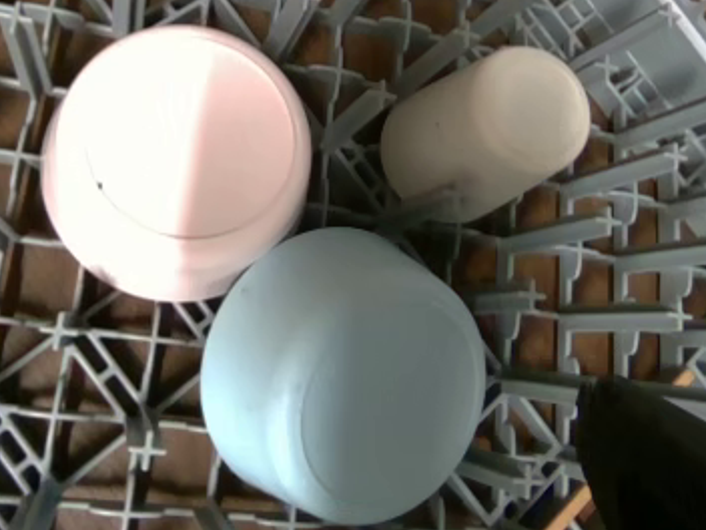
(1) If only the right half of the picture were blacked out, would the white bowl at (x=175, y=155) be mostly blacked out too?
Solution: No
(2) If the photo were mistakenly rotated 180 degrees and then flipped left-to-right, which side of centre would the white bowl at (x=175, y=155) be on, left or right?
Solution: Left
